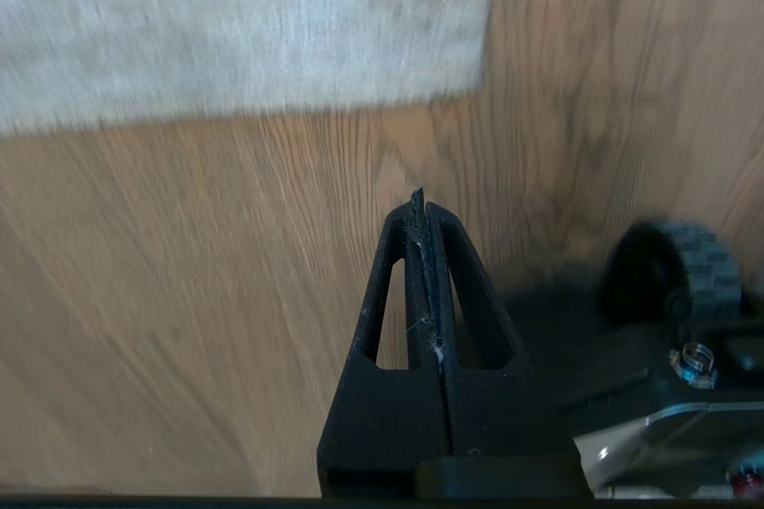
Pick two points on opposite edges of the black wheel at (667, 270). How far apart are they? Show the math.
Physical size ≈ 13.8 cm
Edges: (605, 274), (737, 266)
Apparent size = √((737 − 605)² + (274 − 266)²) = 132 px
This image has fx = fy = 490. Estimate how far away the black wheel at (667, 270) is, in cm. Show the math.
Distance from the camera = focal length × physical size ÷ apparent size = 490 × 13.8 ÷ 132 = 51.2 cm
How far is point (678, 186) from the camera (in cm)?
52.1
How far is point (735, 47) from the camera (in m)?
0.428
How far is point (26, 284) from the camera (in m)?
0.567
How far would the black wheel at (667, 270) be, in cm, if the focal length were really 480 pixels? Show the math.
Distance from the camera = focal length × physical size ÷ apparent size = 480 × 13.8 ÷ 132 = 50.2 cm
